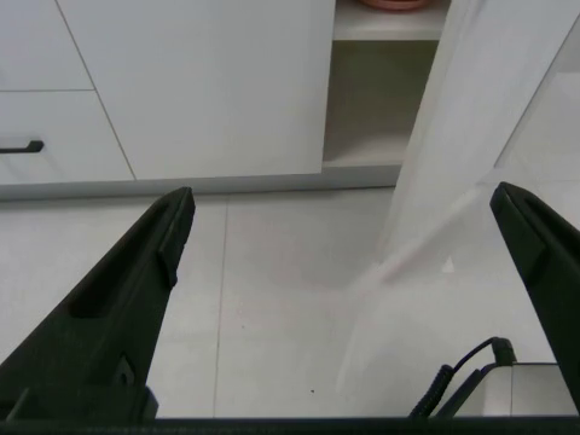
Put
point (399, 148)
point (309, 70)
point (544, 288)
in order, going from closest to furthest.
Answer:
point (544, 288)
point (309, 70)
point (399, 148)

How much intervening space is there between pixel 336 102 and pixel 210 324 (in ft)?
1.793

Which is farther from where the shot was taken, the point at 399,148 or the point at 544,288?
the point at 399,148

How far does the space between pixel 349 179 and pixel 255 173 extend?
0.229 meters

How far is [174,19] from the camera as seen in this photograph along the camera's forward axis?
60.1 centimetres

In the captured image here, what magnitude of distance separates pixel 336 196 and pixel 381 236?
146 mm

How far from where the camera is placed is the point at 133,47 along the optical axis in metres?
0.634

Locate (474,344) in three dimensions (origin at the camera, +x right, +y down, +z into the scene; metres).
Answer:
(0.340, 0.235, 0.706)

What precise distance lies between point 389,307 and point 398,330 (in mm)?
48

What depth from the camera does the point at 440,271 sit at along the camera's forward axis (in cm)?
80.6

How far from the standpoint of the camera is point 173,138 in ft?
2.509

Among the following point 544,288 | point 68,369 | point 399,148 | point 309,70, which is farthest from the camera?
point 399,148

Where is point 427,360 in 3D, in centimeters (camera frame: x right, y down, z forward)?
(24.6, 25.7, 69.3)

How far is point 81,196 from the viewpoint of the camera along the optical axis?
37.22 inches

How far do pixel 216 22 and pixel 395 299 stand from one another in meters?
0.574

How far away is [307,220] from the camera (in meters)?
0.893

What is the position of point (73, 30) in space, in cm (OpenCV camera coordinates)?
(-31.9, -27.6, 61.6)

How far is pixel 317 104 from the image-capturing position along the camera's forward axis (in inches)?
27.99

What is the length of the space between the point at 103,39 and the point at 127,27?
0.046 m

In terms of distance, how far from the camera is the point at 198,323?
75.0 cm

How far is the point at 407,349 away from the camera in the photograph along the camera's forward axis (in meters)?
0.707

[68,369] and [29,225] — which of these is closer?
[68,369]
